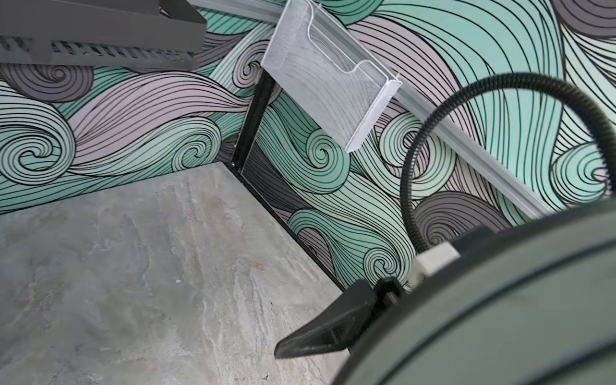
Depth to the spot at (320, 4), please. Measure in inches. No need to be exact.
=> It's about 30 inches away.
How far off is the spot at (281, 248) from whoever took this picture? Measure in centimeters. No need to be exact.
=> The spot at (281, 248) sits about 79 centimeters away.
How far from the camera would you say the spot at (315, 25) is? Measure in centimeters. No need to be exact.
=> Roughly 69 centimeters.
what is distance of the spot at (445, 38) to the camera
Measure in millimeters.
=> Roughly 625 millimeters from the viewpoint.
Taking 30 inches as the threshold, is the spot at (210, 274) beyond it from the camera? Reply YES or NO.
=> NO
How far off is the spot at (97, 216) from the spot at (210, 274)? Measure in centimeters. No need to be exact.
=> That's roughly 24 centimeters.
